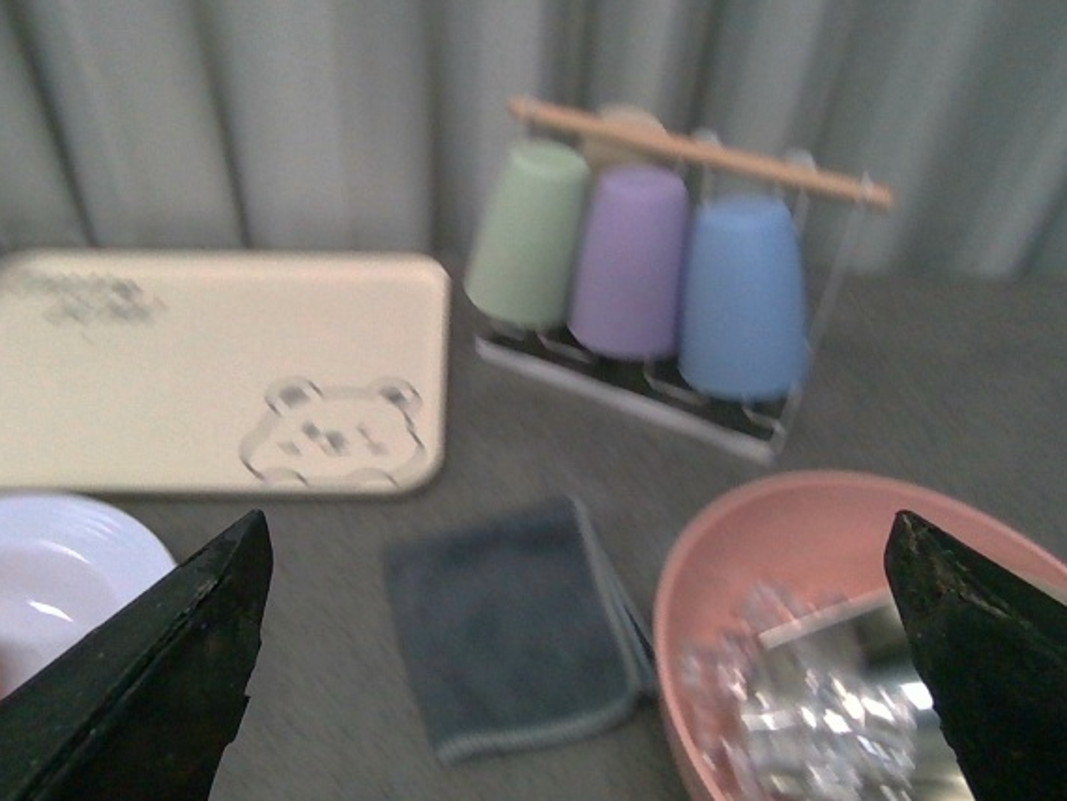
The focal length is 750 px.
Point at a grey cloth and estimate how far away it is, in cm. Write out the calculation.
Location: (513, 640)
Edge pixels: (486, 518), (550, 745)
Size in the image = √((550 - 486)² + (745 - 518)²) = 236 px
Physical size ≈ 12.7 cm
Distance = focal length · physical size / size in the image = 750 · 12.7 / 236 = 40.4 cm
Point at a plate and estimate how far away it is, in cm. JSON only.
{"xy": [55, 560], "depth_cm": 39.5}
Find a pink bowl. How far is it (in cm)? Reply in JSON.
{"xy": [764, 543], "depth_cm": 36.4}
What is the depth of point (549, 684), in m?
0.363
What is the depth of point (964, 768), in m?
0.086
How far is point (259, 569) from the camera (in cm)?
9.5
